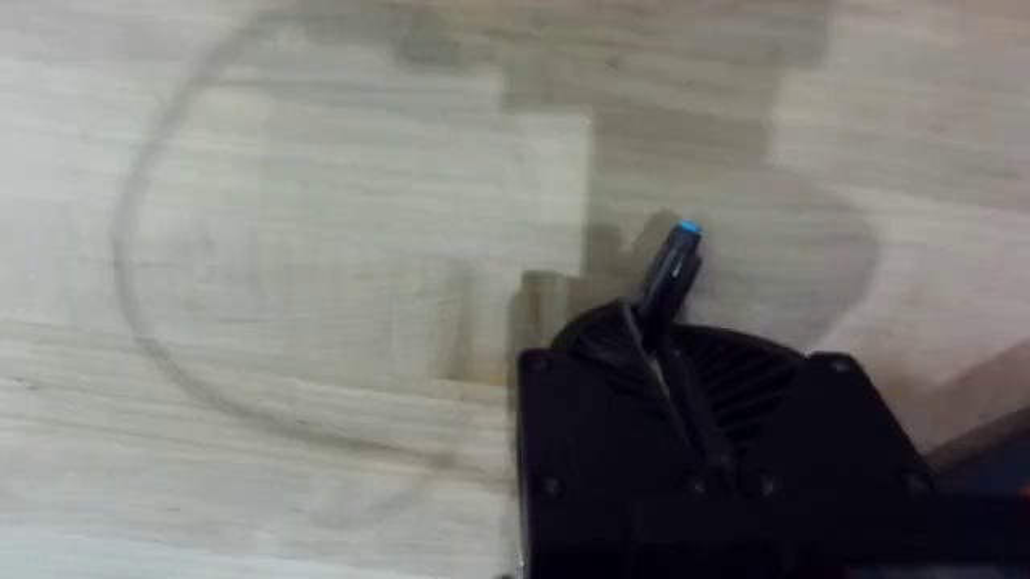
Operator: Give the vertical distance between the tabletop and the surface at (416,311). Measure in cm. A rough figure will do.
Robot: 0
